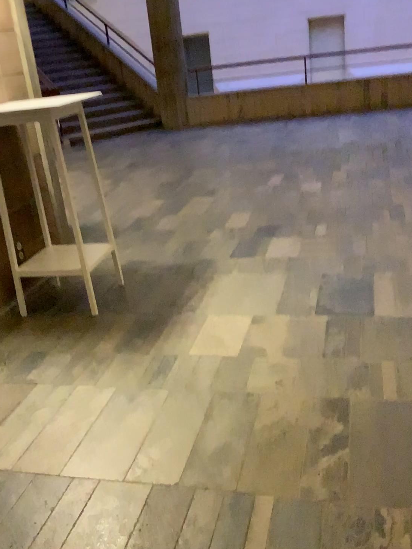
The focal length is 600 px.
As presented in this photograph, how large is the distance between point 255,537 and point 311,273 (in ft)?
7.10

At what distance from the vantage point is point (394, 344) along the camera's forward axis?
9.29 ft

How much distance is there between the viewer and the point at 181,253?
422cm

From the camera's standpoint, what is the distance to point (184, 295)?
3593mm

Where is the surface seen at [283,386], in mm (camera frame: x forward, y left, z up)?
(2557, -327, -476)

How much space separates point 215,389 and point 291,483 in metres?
0.67

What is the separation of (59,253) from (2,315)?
56 centimetres

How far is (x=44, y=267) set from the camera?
372 centimetres

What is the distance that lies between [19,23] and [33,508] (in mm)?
3080

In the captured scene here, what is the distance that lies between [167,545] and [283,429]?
683mm

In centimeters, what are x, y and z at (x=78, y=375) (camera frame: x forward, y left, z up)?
(284, 60, -48)

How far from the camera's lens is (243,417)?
2.40 m

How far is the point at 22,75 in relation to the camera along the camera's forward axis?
3836mm

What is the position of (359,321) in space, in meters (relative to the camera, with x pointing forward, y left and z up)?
(3.05, -0.77, -0.24)

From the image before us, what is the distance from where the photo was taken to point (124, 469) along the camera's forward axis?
7.11ft

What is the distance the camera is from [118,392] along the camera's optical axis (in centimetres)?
266

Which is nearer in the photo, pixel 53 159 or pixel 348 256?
pixel 53 159

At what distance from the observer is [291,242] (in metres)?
4.16

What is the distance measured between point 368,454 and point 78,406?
4.00 ft
